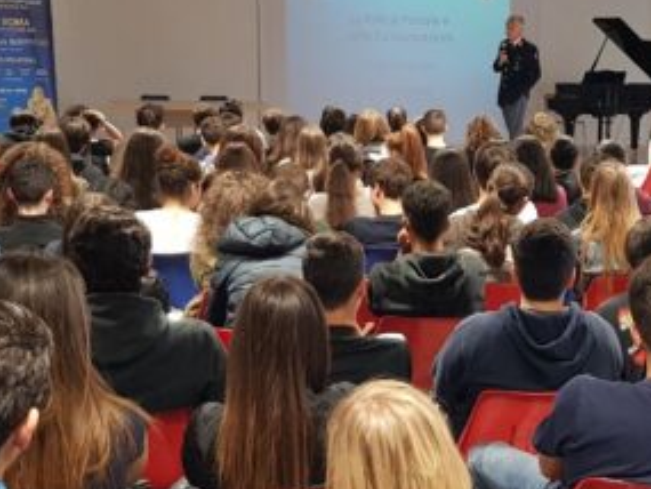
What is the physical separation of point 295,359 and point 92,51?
44.4 feet

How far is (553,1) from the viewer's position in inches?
690

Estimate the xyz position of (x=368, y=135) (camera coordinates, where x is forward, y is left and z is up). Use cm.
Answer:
(990, -32, 79)

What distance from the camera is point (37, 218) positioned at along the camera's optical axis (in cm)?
624

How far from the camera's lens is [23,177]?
6.23 m

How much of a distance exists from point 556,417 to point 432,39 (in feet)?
44.4

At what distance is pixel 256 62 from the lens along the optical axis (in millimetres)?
16413

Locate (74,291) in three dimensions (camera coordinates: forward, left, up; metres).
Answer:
(3.26, 0.57, -0.11)

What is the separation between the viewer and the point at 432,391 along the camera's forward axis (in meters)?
4.15

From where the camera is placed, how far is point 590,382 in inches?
123

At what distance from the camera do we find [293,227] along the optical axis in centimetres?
541

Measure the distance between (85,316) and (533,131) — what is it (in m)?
7.06

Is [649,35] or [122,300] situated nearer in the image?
[122,300]

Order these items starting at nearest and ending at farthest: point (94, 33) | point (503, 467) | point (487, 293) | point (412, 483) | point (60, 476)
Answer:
point (412, 483) < point (60, 476) < point (503, 467) < point (487, 293) < point (94, 33)

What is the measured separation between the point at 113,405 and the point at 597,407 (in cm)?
109

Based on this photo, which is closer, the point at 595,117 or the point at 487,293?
the point at 487,293

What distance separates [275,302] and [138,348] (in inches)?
34.7

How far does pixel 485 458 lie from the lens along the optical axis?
12.0 ft

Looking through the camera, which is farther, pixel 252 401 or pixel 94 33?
pixel 94 33

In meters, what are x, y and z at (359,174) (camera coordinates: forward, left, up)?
(7.63, -0.20, 0.39)

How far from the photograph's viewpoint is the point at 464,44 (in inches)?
649

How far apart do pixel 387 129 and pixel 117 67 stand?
22.6 feet

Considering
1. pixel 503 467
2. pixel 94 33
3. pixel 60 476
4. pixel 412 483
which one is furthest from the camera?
pixel 94 33
